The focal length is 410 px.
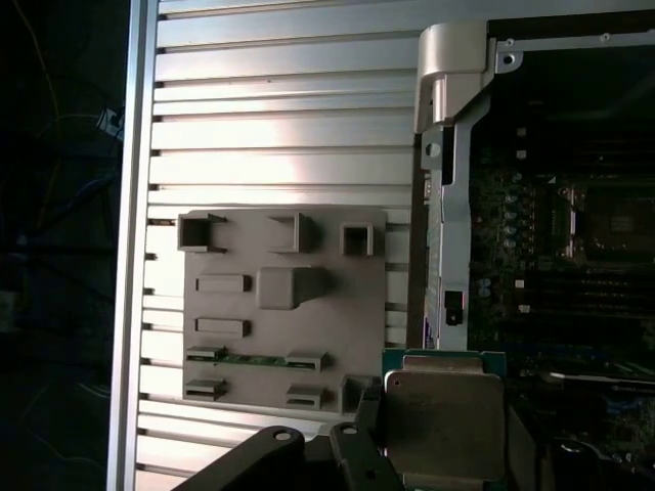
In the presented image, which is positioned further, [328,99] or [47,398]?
[47,398]

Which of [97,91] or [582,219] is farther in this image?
[97,91]

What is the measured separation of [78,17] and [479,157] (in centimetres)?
169.3

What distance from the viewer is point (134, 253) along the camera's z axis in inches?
18.13

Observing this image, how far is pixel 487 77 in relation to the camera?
0.236 meters

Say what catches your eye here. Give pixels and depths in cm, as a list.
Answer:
- cpu (445, 414): 12.3 cm
- grey tray (328, 358): 40.7 cm

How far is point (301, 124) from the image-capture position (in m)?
0.424

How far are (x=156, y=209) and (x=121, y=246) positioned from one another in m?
0.060

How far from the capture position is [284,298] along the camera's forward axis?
0.278 meters

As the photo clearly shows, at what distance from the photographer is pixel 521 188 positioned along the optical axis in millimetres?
367

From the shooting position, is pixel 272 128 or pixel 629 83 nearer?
pixel 629 83

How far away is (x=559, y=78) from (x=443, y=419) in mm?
263

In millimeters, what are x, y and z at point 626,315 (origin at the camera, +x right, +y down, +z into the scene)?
(261, 54, 348)

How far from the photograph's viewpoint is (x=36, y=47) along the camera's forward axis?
4.922 feet

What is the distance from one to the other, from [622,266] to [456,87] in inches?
9.40

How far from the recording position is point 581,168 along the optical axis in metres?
0.358

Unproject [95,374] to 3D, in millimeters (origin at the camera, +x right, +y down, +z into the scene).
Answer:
(-813, 430, 1420)

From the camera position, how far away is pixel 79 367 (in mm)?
1436
